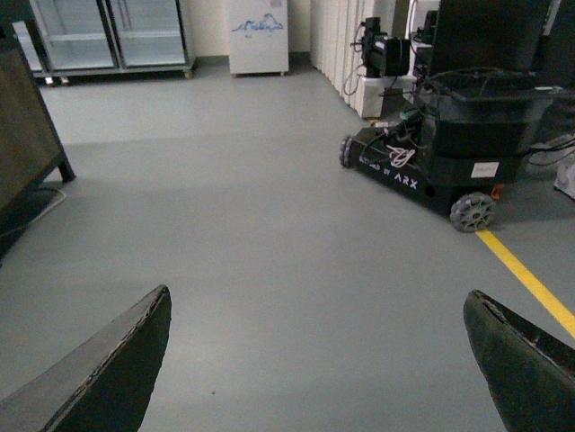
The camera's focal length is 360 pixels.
Which is closest to the camera between pixel column 529, row 370 and pixel column 470, row 207?
pixel column 529, row 370

Give me the range from the camera to pixel column 493, row 328. Give it in centimeters.
about 8.7 centimetres

Tell me the distance from the camera to pixel column 527, row 385. Give it in centimeters.
about 7.7 centimetres

Checking: how far is pixel column 153, row 344 from my camera right now? Give it in centimeters.
about 8.8 centimetres

